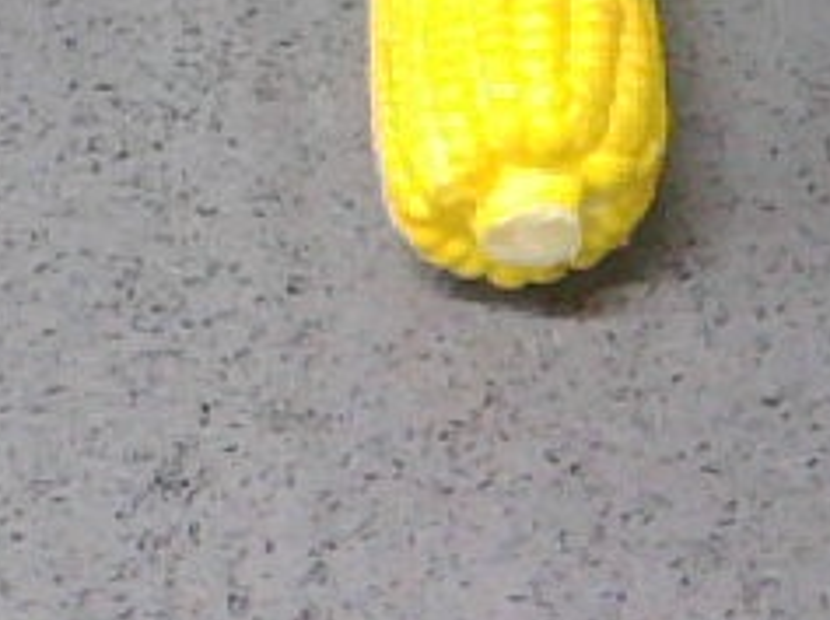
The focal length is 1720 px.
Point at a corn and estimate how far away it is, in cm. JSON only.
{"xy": [516, 29], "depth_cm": 28.5}
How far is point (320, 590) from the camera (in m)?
0.28
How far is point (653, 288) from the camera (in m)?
0.31
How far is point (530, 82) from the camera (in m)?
0.28
